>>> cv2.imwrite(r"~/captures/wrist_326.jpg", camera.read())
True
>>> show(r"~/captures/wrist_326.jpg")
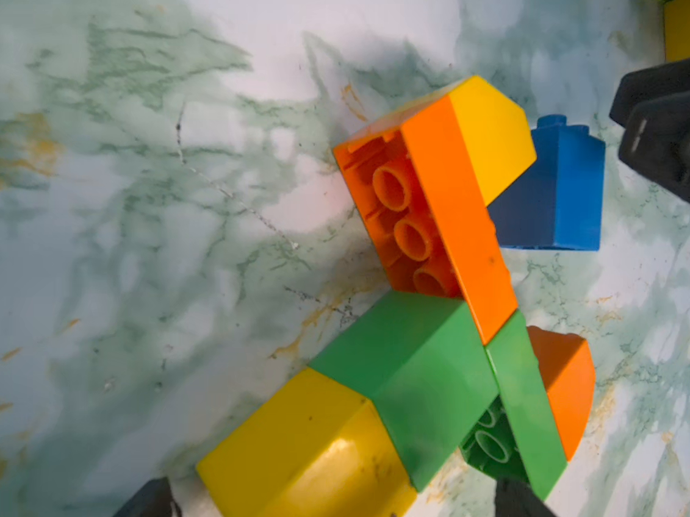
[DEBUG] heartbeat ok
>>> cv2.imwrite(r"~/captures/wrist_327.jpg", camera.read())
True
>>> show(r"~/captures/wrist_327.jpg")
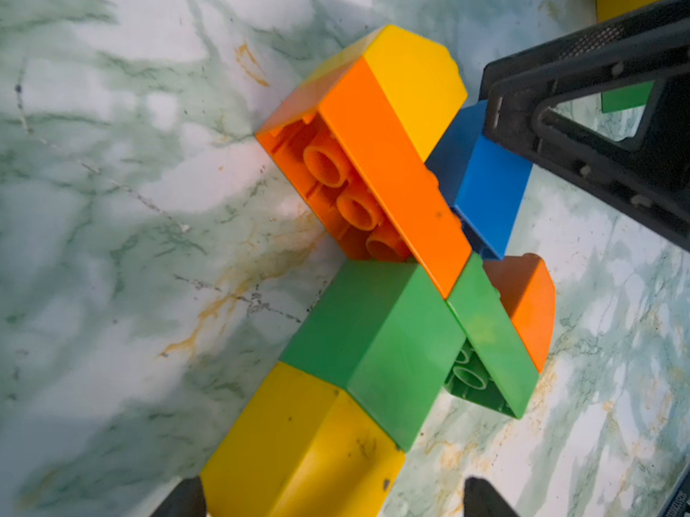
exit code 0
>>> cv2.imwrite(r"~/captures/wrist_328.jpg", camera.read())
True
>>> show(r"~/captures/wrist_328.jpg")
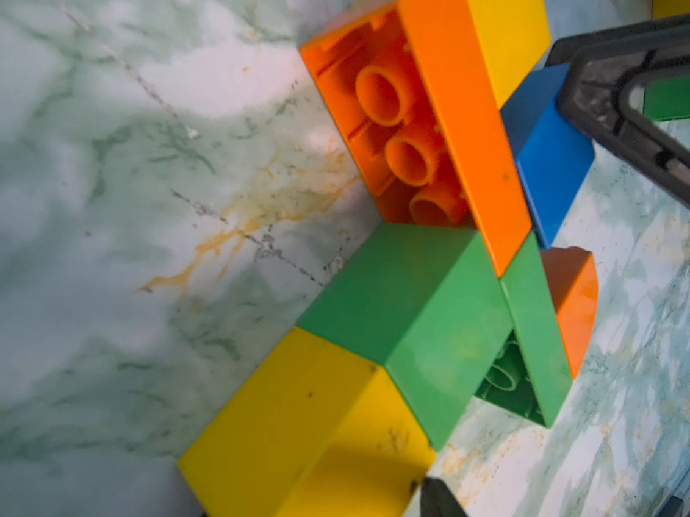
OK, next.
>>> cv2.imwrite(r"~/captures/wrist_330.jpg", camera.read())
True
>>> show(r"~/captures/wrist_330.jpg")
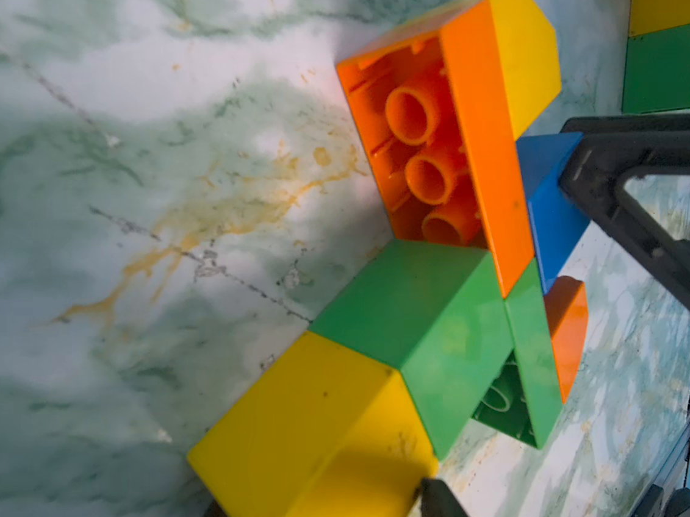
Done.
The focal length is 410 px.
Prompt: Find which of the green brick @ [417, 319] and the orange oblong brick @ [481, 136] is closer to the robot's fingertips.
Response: green brick

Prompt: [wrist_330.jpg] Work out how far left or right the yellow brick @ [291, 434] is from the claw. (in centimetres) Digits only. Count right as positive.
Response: -0.7

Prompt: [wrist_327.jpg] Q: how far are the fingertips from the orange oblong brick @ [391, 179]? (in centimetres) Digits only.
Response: 7.6

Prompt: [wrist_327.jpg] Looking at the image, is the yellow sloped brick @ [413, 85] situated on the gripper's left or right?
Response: right

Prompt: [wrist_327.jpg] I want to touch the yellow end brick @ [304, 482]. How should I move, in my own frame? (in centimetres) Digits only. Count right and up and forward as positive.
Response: [-0.5, 0.5, 0.1]

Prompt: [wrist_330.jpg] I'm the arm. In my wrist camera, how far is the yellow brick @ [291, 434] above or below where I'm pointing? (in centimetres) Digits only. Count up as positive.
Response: 2.3

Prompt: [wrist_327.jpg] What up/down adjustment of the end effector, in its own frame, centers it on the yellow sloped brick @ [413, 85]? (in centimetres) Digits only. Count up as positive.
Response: 8.0

